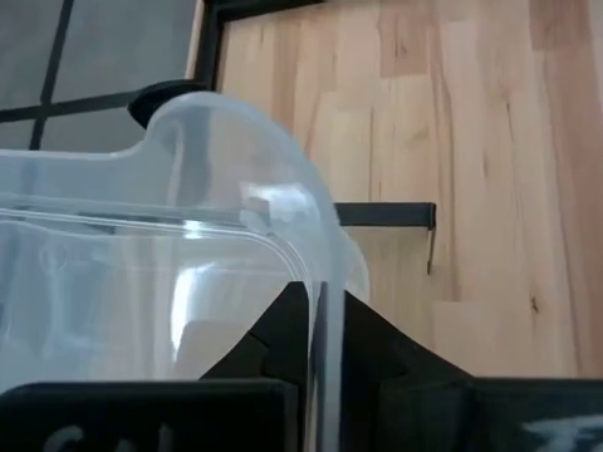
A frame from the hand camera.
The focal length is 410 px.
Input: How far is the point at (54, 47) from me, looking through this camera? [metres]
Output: 1.824
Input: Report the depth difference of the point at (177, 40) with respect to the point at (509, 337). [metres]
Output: 1.294
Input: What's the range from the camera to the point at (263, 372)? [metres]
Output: 0.060
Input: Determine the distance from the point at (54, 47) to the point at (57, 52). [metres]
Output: 0.037
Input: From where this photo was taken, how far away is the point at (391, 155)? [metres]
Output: 0.384
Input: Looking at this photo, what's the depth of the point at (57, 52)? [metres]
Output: 1.813
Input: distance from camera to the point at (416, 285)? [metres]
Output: 0.348
